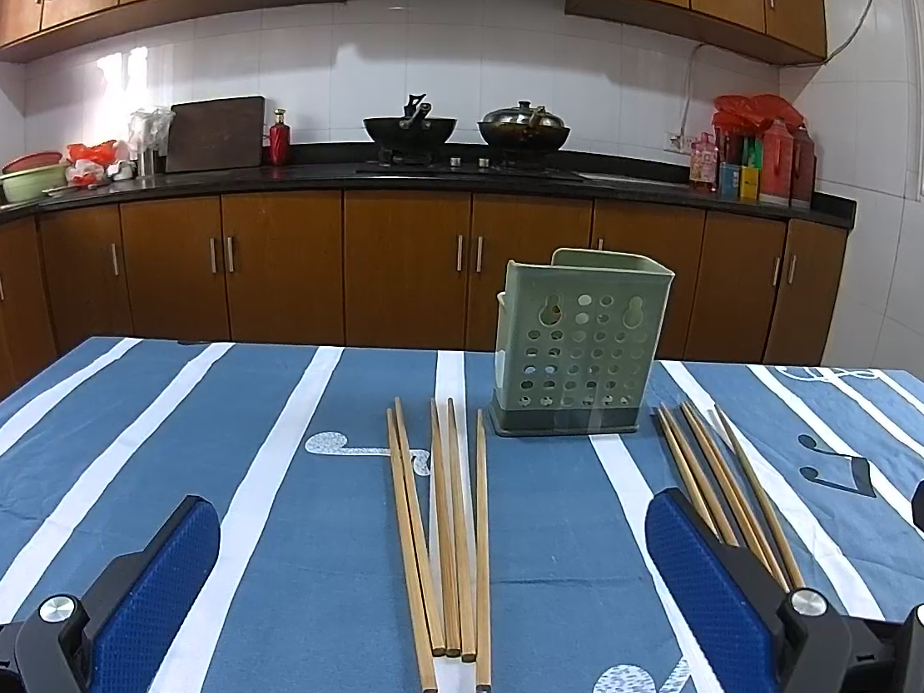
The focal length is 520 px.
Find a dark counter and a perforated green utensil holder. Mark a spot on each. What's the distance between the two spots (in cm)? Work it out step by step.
Dark counter: at (435, 185), depth ≈ 144.7 cm
Perforated green utensil holder: at (573, 343), depth ≈ 38.6 cm
Offset in the image plane ≈ 48.4 cm
Depth offset = 144.7 − 38.6 = 106.1 cm
Total distance = √(offset in the image plane² + depth offset²) = √(48.4² + 106.1²) = 116.6 cm
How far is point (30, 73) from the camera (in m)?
1.65
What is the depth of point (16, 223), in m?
1.27
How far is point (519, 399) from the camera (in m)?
0.41
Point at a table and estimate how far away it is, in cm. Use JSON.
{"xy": [144, 459], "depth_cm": 35.0}
